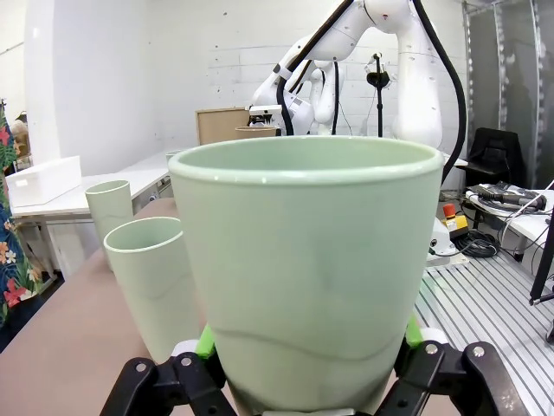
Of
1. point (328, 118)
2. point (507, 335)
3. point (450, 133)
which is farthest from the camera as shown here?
point (450, 133)

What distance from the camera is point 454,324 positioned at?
1.804ft

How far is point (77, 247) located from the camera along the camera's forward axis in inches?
67.03

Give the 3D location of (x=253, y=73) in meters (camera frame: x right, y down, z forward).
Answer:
(-0.279, -1.544, 3.209)

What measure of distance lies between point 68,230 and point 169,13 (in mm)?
2662

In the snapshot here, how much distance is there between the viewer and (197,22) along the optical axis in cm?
296.6

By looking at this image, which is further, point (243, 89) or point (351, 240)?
point (243, 89)

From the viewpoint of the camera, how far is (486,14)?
2.424 m

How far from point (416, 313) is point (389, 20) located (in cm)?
65.2

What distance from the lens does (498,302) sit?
587 millimetres

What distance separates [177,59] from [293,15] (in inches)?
54.20

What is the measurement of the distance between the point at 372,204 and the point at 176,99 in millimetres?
3638

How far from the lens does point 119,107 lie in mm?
2351

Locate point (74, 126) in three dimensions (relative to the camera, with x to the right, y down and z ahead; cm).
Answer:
(-134.8, -58.2, 171.8)

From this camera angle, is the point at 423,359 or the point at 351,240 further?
the point at 423,359

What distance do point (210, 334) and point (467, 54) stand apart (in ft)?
13.592

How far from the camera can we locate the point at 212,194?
0.219 feet

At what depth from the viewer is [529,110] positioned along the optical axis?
2224 mm

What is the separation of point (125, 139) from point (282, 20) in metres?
2.085

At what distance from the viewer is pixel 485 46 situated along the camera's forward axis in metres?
2.608

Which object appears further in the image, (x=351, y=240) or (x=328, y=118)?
(x=328, y=118)

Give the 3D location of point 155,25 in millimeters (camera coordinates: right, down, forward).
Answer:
(-1396, -2133, 2922)

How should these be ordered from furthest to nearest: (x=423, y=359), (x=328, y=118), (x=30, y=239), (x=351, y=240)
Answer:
1. (x=30, y=239)
2. (x=328, y=118)
3. (x=423, y=359)
4. (x=351, y=240)
